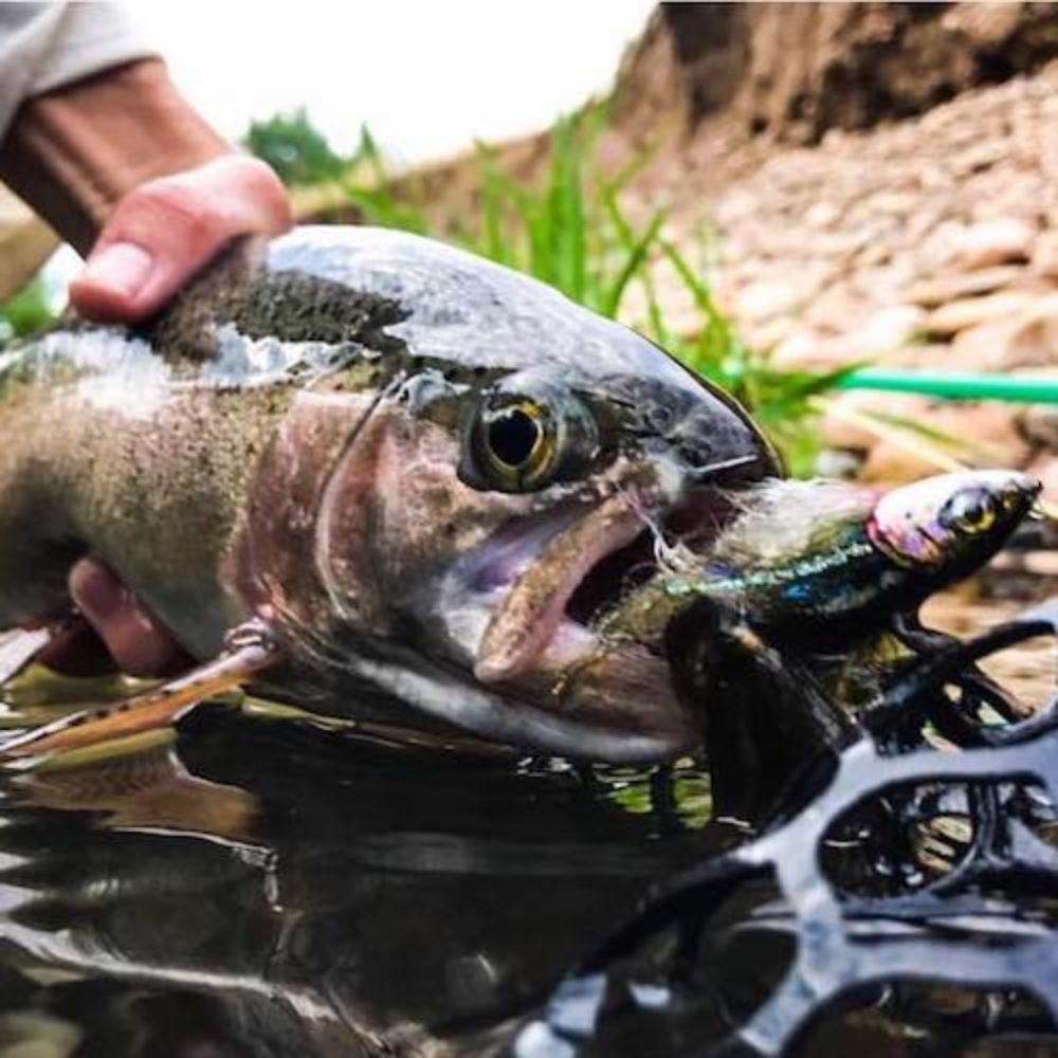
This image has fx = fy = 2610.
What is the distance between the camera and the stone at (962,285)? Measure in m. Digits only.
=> 2.357
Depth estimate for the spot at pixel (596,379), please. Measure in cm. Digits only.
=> 70.3
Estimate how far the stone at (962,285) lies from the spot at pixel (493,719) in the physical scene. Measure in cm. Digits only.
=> 172.8
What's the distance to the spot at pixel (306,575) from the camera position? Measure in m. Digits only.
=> 0.742
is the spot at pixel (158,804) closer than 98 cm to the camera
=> Yes
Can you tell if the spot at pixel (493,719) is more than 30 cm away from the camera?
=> Yes
